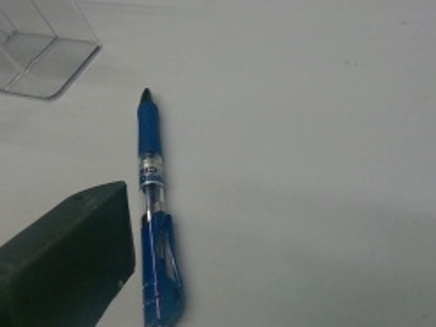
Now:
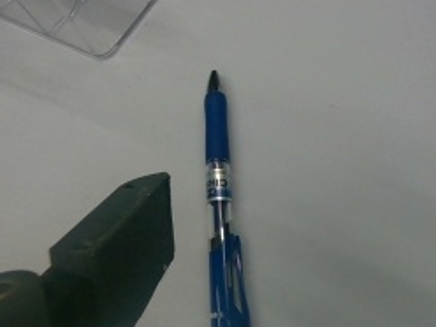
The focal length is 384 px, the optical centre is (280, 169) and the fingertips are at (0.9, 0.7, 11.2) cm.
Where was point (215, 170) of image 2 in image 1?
[144, 160]
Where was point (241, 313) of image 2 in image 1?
[174, 282]
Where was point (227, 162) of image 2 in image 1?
[159, 155]
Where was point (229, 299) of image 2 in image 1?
[159, 269]
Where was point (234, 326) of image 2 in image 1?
[165, 293]
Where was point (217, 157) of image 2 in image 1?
[147, 151]
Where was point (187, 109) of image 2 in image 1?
[126, 125]
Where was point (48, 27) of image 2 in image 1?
[4, 84]
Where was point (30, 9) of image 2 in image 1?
out of view
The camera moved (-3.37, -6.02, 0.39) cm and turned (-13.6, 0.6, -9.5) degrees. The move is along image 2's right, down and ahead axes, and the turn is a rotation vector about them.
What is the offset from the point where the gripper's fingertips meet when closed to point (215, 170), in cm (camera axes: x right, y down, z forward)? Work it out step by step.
In image 1: (144, 160)
Lens distortion: small
With the camera's turn undone = (144, 160) rotated by (13.6, -0.6, 9.5) degrees = (145, 43)
Disparity in y = 43 − 170 = -127 px
Pixels from centre = 43 − 169 = -126 px
Depth = (focal length × move down − pixels from centre × move ahead) ÷ disparity = (384 × (-6.02) − (-126) × 0.39) ÷ (-127) = (-2311.68 − (-49.14)) ÷ (-127) = -2262.54 ÷ (-127) = 17.8 cm
Right of the camera = (x − centre x) × depth ÷ focal length = (215 − 280) × 17.8 ÷ 384 = -3.0 cm
Down from the camera = (y − centre y) × depth ÷ focal length = (170 − 169) × 17.8 ÷ 384 = 0.0 cm
Offset = (right, down, depth) − fingertips = (-3.0, 0.0, 17.8) − (0.9, 0.7, 11.2) = (-3.9, -0.7, 6.6) cm
Between the fingers? no
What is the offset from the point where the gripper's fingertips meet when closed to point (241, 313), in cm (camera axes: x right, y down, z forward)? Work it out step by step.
In image 1: (174, 282)
Lens distortion: small
With the camera's turn undone = (174, 282) rotated by (13.6, -0.6, 9.5) degrees = (164, 170)
Disparity in y = 170 − 313 = -143 px
Pixels from centre = 170 − 169 = 1 px
Depth = (focal length × move down − pixels from centre × move ahead) ÷ disparity = (384 × (-6.02) − 1 × 0.39) ÷ (-143) = (-2311.68 − 0.39) ÷ (-143) = -2312.07 ÷ (-143) = 16.2 cm
Right of the camera = (x − centre x) × depth ÷ focal length = (241 − 280) × 16.2 ÷ 384 = -1.6 cm
Down from the camera = (y − centre y) × depth ÷ focal length = (313 − 169) × 16.2 ÷ 384 = 6.1 cm
Offset = (right, down, depth) − fingertips = (-1.6, 6.1, 16.2) − (0.9, 0.7, 11.2) = (-2.5, 5.4, 5.0) cm
Between the fingers? no
